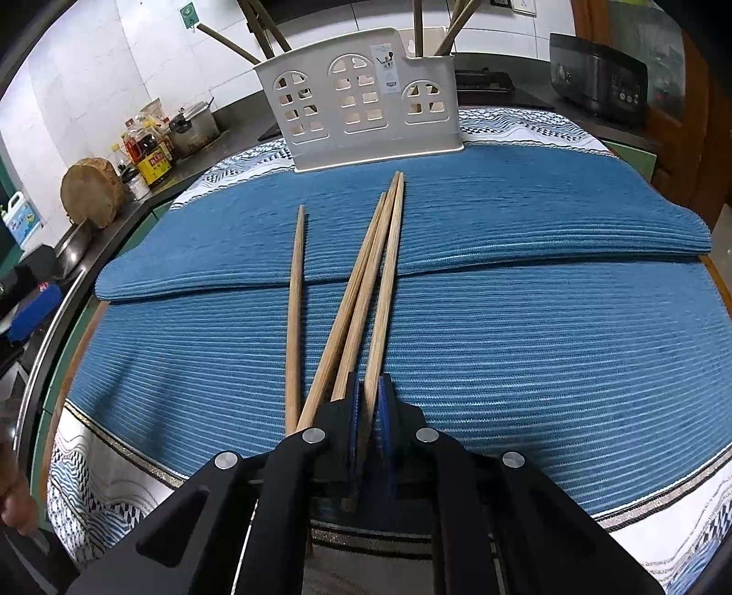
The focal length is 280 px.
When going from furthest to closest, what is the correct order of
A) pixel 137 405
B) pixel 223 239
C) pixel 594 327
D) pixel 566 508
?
pixel 223 239
pixel 137 405
pixel 594 327
pixel 566 508

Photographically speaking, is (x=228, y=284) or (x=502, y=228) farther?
(x=228, y=284)

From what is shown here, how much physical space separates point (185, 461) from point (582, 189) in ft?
1.172

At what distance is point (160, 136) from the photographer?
68.3 centimetres

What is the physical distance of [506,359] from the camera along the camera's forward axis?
122 millimetres

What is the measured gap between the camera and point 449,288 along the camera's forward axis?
15.6 centimetres

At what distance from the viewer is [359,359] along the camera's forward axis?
0.139 metres

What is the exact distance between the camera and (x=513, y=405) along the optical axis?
0.356 feet

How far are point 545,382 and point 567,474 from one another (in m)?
0.046

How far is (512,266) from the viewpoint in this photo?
154 mm

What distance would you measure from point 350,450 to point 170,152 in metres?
1.213

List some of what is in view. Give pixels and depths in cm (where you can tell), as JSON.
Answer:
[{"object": "blue ribbed mat", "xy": [550, 343], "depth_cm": 12.0}, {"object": "black appliance", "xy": [598, 77]}, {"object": "white utensil holder", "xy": [362, 109], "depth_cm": 22.2}]

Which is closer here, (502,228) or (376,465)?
(376,465)

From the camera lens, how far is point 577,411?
97mm

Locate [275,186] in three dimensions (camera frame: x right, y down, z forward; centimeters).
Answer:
(-10.1, -14.1, 28.6)

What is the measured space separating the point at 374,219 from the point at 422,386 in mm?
122

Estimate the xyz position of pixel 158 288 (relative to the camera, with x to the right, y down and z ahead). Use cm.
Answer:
(-19.7, -2.2, 21.5)

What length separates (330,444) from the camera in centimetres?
7.6
